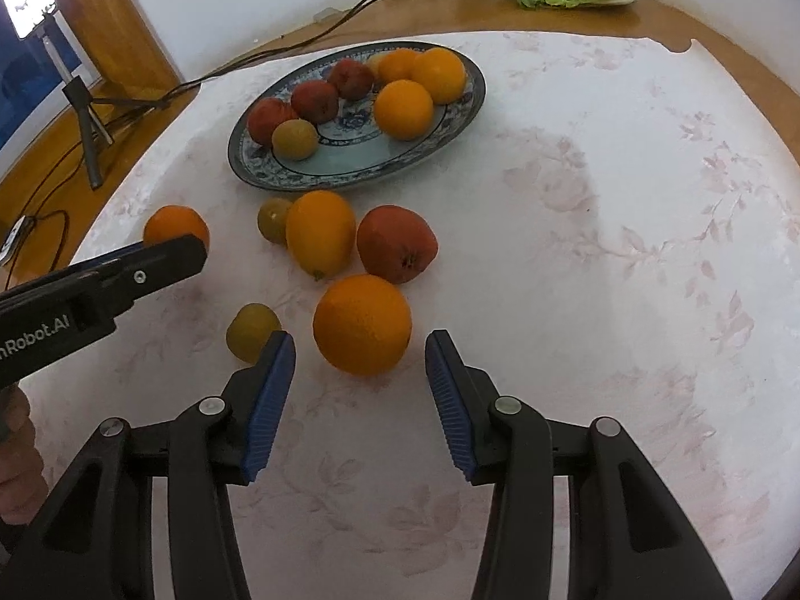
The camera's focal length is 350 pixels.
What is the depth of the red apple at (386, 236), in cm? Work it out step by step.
Real size ≈ 3.2 cm
Opposite edges: (365, 215), (422, 272)
Size in pixels = √((422 - 365)² + (272 - 215)²) = 81 px
Depth = focal length · real size / size in pixels = 350 · 3.2 / 81 = 13.8 cm
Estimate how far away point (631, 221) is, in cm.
13.0
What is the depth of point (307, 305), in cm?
15.4
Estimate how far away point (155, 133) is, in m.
0.369
